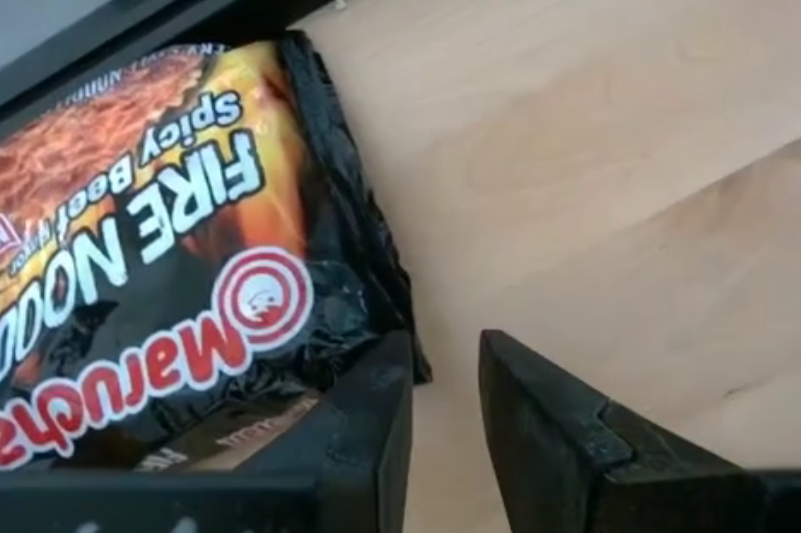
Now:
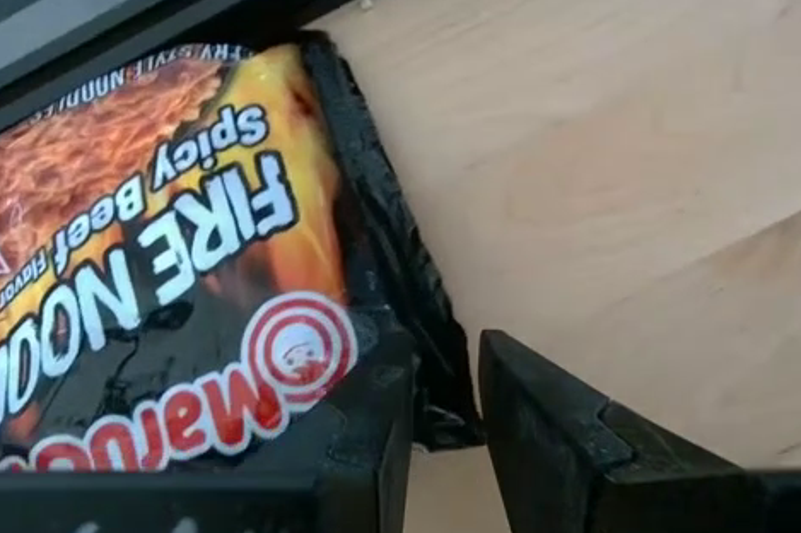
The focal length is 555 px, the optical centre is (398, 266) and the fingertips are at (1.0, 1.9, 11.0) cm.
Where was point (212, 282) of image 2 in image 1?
[189, 242]
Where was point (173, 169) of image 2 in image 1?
[158, 148]
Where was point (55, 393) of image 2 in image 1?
[54, 342]
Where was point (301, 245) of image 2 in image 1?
[266, 207]
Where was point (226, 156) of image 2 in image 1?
[204, 135]
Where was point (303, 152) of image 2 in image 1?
[271, 129]
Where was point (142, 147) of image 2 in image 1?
[133, 131]
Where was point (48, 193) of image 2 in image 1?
[53, 174]
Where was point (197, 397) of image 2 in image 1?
[174, 342]
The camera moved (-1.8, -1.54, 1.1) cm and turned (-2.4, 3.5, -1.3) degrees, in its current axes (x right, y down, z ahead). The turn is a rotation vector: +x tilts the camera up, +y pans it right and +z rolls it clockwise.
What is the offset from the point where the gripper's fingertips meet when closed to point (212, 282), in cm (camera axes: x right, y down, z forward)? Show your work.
Same point in image 1: (189, 242)
Lens distortion: small
Corrected for the turn = (189, 242) rotated by (2.4, -3.5, 1.3) degrees = (150, 212)
Disparity in y = 212 - 282 = -70 px
Pixels from centre = 212 - 266 = -54 px
Depth = (focal length · move down - pixels from centre · move ahead) / disparity = (555 · (-1.54) - (-54) · 1.1) / (-70) = (-854.7 - (-59.4)) / (-70) = -795.3 / (-70) = 11.4 cm
Right of the camera = (x - centre x) · depth / focal length = (212 - 398) · 11.4 / 555 = -3.8 cm
Down from the camera = (y - centre y) · depth / focal length = (282 - 266) · 11.4 / 555 = 0.3 cm
Offset = (right, down, depth) - fingertips = (-3.8, 0.3, 11.4) - (1.0, 1.9, 11.0) = (-4.8, -1.6, 0.4) cm
Would the fingertips close on that exact spot? maybe
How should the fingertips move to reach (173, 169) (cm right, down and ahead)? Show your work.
Same point in image 1: (158, 148)
Lens distortion: small
Corrected for the turn = (158, 148) rotated by (2.4, -3.5, 1.3) degrees = (117, 114)
Disparity in x = 117 - 173 = -56 px
Pixels from centre = 117 - 398 = -281 px
Depth = (focal length · move right - pixels from centre · move ahead) / disparity = (555 · (-1.8) - (-281) · 1.1) / (-56) = (-999 - (-309.1)) / (-56) = -689.9 / (-56) = 12.3 cm
Right of the camera = (x - centre x) · depth / focal length = (173 - 398) · 12.3 / 555 = -5.0 cm
Down from the camera = (y - centre y) · depth / focal length = (169 - 266) · 12.3 / 555 = -2.1 cm
Offset = (right, down, depth) - fingertips = (-5.0, -2.1, 12.3) - (1.0, 1.9, 11.0) = (-6.0, -4.0, 1.3) cm
Would the fingertips close on that exact spot? no
